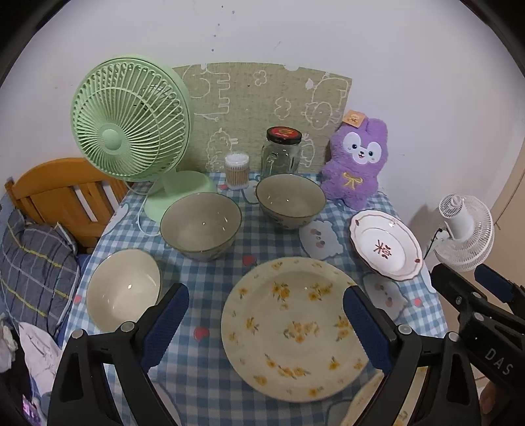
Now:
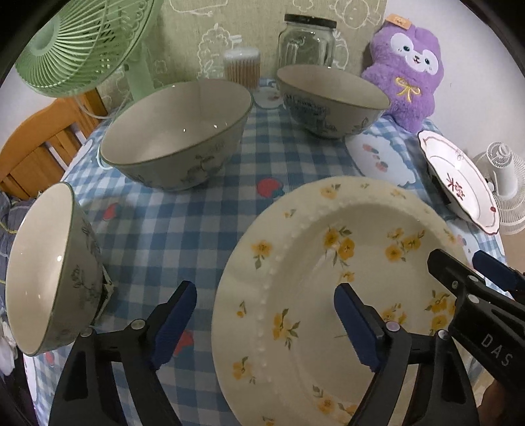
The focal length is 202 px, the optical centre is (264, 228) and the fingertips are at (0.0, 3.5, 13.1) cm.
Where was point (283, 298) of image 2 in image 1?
[252, 312]
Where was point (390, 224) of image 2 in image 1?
[311, 281]
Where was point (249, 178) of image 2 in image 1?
[239, 255]
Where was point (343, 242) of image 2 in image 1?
[283, 290]
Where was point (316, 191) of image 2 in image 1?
[269, 266]
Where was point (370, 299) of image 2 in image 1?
[297, 318]
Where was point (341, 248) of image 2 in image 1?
[282, 292]
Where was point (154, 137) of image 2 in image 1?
[186, 226]
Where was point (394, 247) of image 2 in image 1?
[313, 293]
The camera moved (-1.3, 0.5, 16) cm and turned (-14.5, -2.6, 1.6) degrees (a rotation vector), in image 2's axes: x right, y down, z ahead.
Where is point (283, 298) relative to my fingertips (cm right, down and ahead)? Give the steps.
Same point in image 1: (252, 312)
Lens distortion: too large to triangulate
Depth by eye ≈ 10.9 cm
Right of the camera = (x − centre x) × depth / focal length = (283 − 264) × 10.9 / 202 = 1.0 cm
Down from the camera = (y − centre y) × depth / focal length = (298 − 228) × 10.9 / 202 = 3.8 cm
From the fingertips = (right, down, depth) − fingertips = (1.0, 3.8, 10.9) − (0.0, 3.5, 13.1) = (1.0, 0.3, -2.2) cm
Between the fingers? yes
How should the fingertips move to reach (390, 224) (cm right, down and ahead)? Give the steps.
Same point in image 1: (311, 281)
Lens distortion: too large to triangulate
Depth by eye ≈ 13.4 cm
Right of the camera ≈ 9.8 cm
Down from the camera ≈ -0.3 cm
From the fingertips = (right, down, depth) − fingertips = (9.8, -0.3, 13.4) − (0.0, 3.5, 13.1) = (9.8, -3.8, 0.3) cm
Between the fingers? no
